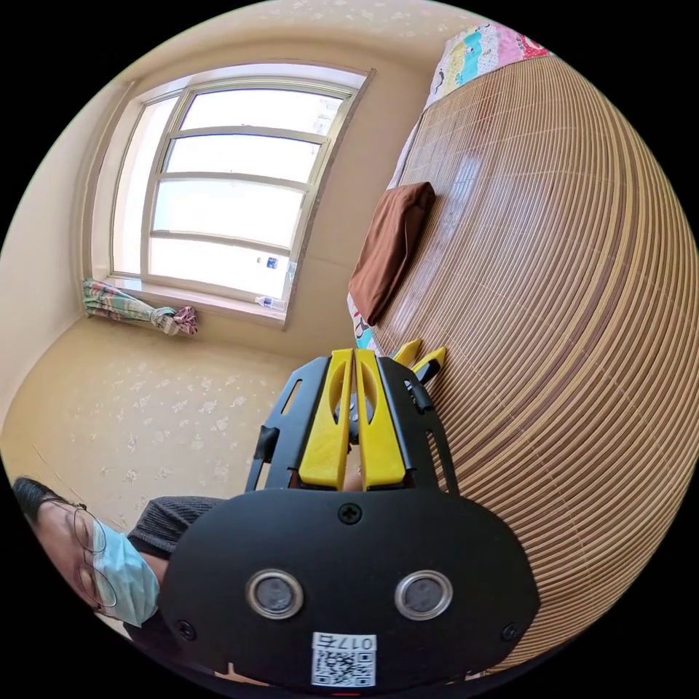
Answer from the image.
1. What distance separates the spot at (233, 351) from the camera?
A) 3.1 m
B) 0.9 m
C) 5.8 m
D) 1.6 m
D
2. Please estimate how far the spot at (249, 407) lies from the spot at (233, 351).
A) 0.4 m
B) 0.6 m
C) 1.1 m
B
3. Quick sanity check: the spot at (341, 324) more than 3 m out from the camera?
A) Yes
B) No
B
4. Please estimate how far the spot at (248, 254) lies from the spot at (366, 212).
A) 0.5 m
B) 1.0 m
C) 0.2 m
B
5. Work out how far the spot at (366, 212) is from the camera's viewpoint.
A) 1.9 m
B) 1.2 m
B
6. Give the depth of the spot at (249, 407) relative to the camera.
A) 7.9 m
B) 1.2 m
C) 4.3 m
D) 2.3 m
B
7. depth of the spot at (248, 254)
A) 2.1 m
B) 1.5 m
B
